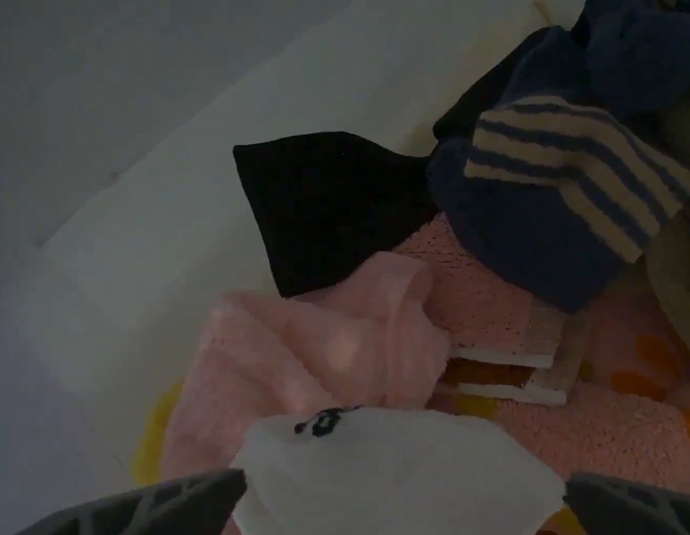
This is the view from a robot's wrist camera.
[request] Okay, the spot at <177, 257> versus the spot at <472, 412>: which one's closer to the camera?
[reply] the spot at <472, 412>
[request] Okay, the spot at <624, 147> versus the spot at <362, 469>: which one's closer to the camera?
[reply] the spot at <362, 469>
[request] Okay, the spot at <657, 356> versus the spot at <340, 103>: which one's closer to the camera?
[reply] the spot at <657, 356>
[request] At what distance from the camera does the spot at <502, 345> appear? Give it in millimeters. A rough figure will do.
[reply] 198 mm
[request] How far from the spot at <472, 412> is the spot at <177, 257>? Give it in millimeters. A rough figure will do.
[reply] 241 mm
